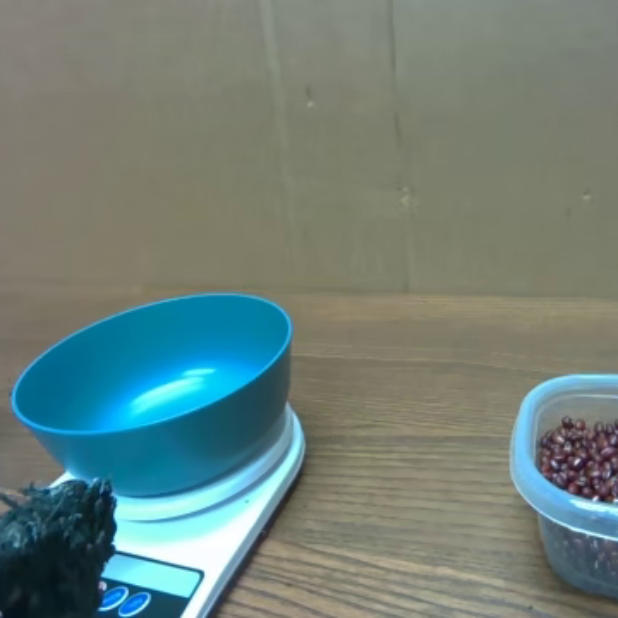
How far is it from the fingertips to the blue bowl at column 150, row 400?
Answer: 362 mm
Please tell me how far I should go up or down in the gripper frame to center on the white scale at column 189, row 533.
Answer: 178 mm down
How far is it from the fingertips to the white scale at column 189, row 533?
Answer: 266 mm
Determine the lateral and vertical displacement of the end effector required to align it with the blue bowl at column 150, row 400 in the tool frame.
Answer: 177 mm left, 162 mm down
